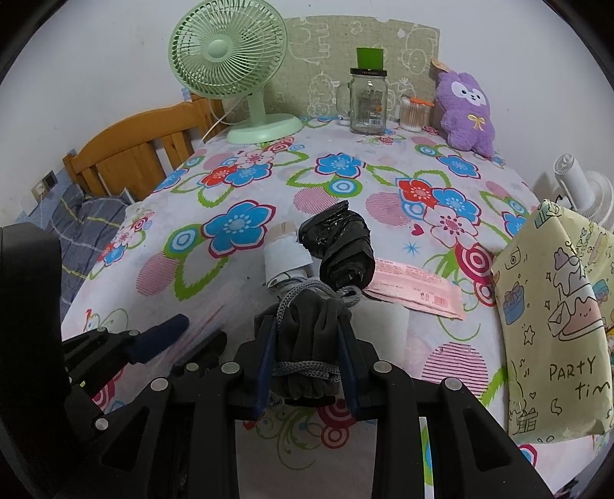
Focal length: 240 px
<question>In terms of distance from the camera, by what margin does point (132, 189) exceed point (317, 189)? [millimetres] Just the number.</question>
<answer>452</answer>
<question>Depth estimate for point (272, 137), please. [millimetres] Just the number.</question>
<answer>421</answer>
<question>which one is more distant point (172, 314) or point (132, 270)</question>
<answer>point (132, 270)</answer>
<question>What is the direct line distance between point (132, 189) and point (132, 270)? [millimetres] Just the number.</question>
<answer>779</answer>
